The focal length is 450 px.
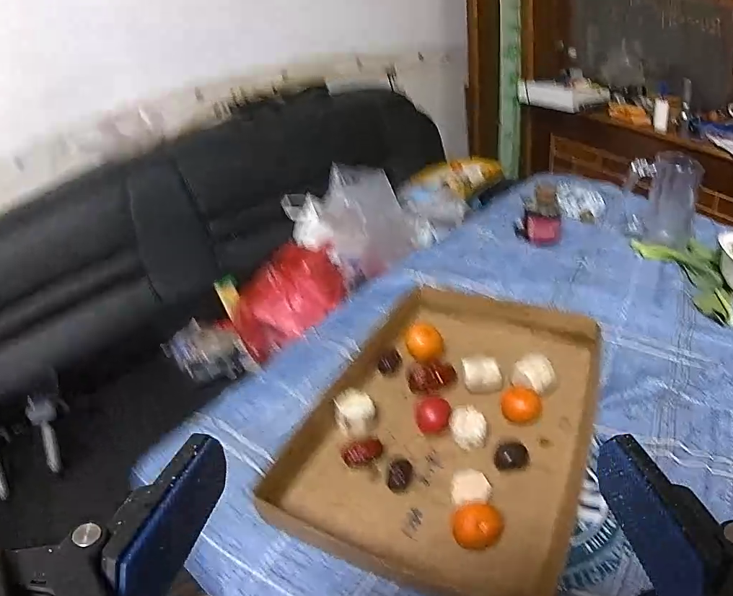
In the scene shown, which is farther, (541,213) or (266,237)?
(266,237)

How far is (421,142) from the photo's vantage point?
4.755 ft

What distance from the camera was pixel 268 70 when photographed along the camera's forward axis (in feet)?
4.21

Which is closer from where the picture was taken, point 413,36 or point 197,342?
point 197,342

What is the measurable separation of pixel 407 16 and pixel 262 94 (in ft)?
2.23

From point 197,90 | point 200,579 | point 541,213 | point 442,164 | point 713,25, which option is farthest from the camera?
point 442,164

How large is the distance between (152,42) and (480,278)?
117.5 centimetres

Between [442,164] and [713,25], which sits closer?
[713,25]

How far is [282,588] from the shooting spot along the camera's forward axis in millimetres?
247

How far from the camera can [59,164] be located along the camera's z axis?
1005 mm

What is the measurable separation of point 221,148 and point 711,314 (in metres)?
1.16

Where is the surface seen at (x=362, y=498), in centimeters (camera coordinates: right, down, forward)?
(-0.5, 14.7, 30.3)

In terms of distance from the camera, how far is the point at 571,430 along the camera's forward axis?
0.34 meters

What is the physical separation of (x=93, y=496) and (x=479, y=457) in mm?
761

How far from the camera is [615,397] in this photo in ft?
1.16

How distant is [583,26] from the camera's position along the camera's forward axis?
1170 mm

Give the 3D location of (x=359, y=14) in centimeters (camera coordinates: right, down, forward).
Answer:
(-5.0, -102.2, 137.3)

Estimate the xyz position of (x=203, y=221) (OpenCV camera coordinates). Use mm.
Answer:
(-430, -200, 1097)

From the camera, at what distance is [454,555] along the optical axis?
0.26 metres

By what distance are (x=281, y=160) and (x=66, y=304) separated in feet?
2.29

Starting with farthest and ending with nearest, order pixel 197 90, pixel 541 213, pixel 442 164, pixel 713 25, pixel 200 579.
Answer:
pixel 442 164 > pixel 197 90 > pixel 713 25 > pixel 541 213 > pixel 200 579

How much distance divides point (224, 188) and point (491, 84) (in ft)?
3.49

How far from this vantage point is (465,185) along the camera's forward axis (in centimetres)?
131.3
